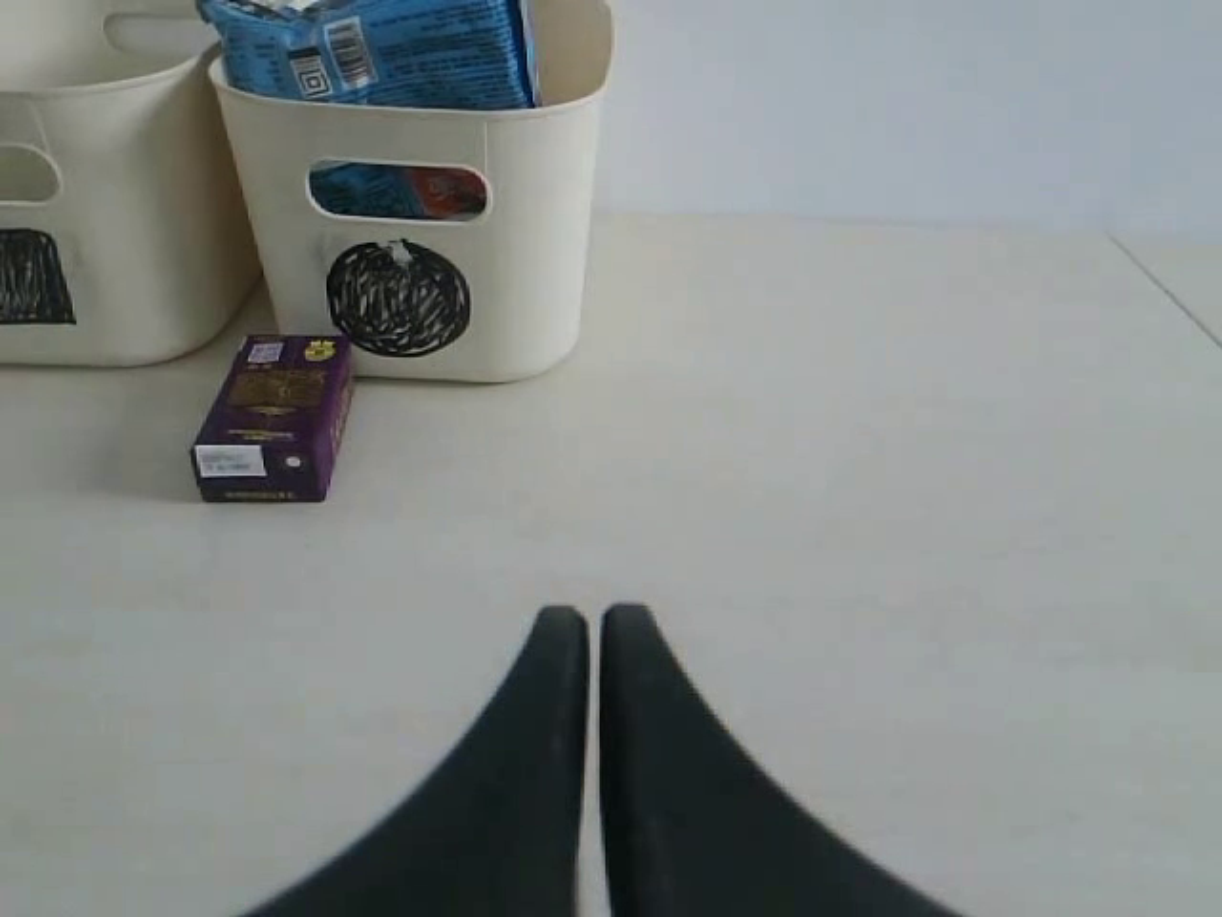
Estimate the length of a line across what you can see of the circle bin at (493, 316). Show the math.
True size ~ 15.6 cm
Edge pixels: (258, 241), (592, 177)
Size in pixels = sqrt((592 - 258)**2 + (241 - 177)**2) = 340 px
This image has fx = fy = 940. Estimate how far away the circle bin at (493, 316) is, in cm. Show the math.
Depth = focal length * true size / size in pixels = 940 * 15.6 / 340 = 43.1 cm
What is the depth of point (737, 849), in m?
0.067
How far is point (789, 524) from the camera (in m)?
0.398
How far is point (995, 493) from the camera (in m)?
0.420
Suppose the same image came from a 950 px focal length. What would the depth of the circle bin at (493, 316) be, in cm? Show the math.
Depth = focal length * true size / size in pixels = 950 * 15.6 / 340 = 43.6 cm
